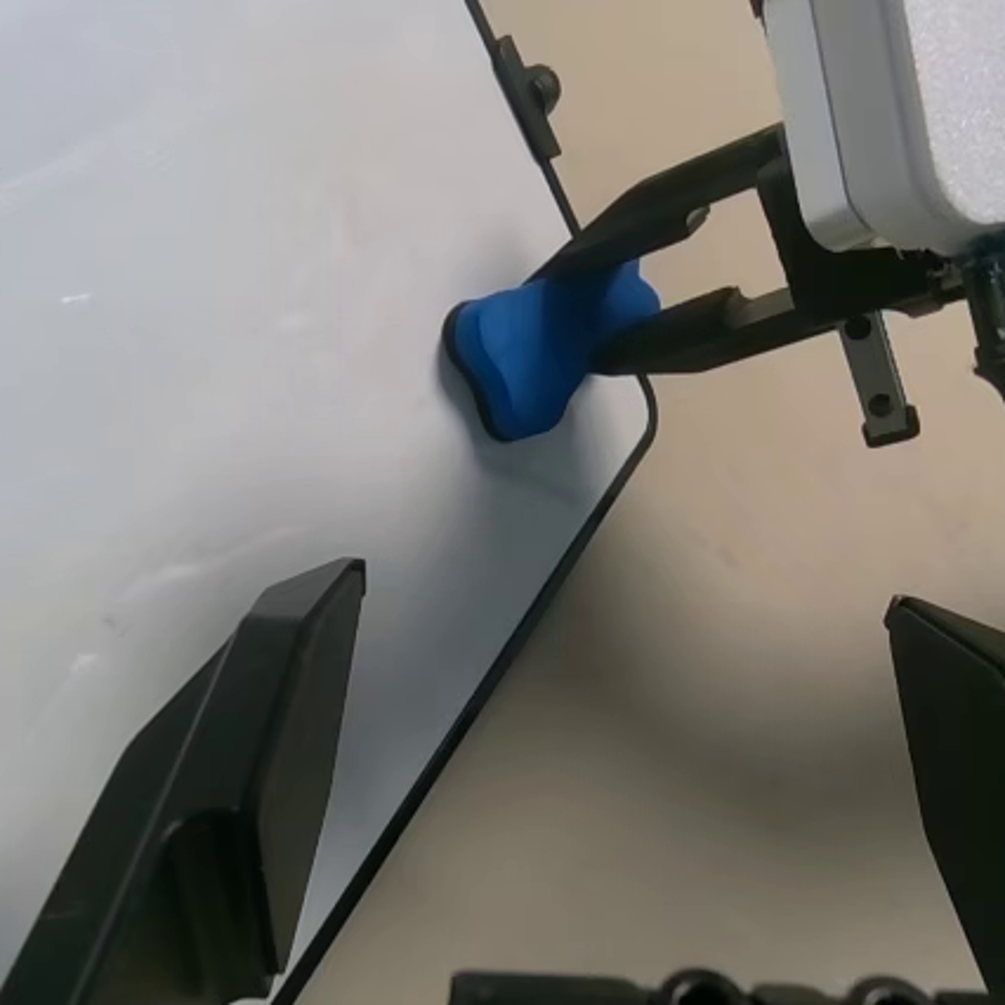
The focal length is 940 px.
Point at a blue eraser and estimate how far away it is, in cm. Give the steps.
Pixel: (520, 343)
Edge pixels: (538, 281), (575, 391)
Size in pixels = √((575 − 538)² + (391 − 281)²) = 116 px
True size ≈ 3.4 cm
Distance from the camera = focal length × true size / size in pixels = 940 × 3.4 / 116 = 27.6 cm
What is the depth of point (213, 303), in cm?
19.2
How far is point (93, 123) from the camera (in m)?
0.170
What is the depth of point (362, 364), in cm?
23.1
